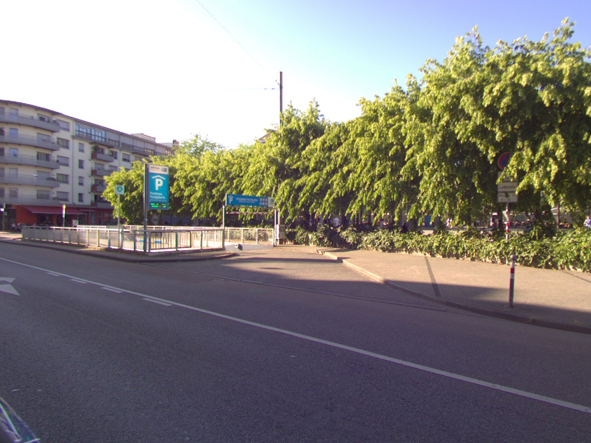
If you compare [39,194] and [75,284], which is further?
[39,194]

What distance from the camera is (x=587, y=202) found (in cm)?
1086

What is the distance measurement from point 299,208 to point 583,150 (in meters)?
13.8

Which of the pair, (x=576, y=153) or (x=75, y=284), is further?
(x=576, y=153)

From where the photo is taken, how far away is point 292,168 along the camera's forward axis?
22406 mm

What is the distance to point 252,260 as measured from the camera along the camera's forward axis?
15.5 m

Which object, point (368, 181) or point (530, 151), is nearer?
point (530, 151)

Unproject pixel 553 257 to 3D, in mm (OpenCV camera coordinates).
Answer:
(7927, 1084, 11536)

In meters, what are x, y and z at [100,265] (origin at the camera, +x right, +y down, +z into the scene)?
(-7.15, 1.57, 14.18)

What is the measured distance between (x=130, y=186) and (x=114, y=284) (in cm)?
3102

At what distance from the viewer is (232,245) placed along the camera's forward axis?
2486 cm

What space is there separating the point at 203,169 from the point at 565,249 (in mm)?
26441

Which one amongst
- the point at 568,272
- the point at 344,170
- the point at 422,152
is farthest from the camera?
the point at 344,170

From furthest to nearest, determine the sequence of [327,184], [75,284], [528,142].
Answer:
[327,184] → [528,142] → [75,284]

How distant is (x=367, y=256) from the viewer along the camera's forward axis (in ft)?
50.6

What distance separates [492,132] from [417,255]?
579 cm

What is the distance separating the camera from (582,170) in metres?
10.5

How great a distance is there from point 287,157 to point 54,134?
5307 cm

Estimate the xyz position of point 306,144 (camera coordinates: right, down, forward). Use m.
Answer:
(0.65, -4.44, 22.46)

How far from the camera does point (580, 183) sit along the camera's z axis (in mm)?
11016

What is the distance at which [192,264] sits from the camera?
1451 centimetres

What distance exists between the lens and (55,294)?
26.0 feet

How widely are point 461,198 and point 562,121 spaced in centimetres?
371
